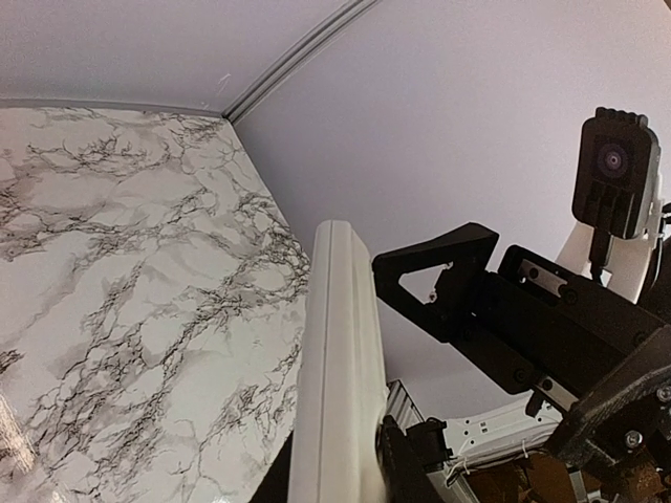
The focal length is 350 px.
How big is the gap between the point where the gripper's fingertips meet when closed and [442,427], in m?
0.486

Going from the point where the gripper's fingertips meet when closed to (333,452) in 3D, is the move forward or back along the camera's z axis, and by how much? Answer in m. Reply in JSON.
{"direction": "back", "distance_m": 0.031}

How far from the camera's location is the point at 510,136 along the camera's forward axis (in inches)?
22.67

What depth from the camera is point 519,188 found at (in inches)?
23.27

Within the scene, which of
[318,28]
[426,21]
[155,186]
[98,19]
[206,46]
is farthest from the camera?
[318,28]

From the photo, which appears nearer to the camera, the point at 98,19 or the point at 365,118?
the point at 98,19

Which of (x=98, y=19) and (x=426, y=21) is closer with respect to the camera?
(x=98, y=19)

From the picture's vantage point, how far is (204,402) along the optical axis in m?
0.381

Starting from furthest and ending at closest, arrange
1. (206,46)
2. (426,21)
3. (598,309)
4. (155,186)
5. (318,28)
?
(318,28)
(426,21)
(206,46)
(155,186)
(598,309)

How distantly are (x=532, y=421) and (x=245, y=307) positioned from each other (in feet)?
1.536

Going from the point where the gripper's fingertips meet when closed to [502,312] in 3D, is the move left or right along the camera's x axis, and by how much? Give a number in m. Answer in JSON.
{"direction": "right", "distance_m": 0.083}

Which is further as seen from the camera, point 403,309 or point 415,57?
point 415,57

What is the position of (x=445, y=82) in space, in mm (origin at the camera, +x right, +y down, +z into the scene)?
(194, -333, 595)

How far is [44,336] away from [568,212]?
0.796 metres

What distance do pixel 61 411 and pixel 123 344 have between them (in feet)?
0.353

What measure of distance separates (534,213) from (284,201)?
0.519 meters

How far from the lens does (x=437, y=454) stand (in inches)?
18.85

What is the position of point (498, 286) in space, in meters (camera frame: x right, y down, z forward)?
(0.083, 0.015, 0.177)

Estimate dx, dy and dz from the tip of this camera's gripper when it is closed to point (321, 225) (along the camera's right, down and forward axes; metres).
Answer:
(-0.009, -0.066, 0.045)

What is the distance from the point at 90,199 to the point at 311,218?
0.465 meters

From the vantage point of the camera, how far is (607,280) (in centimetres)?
14.0

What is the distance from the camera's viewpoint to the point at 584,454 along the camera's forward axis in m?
0.082

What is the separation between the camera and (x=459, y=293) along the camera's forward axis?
0.176 metres

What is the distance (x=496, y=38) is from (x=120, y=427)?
0.819 m

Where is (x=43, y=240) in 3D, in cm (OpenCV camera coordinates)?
(-33.1, -2.0, 29.6)

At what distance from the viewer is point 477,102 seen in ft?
1.909

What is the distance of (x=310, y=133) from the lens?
0.715 metres
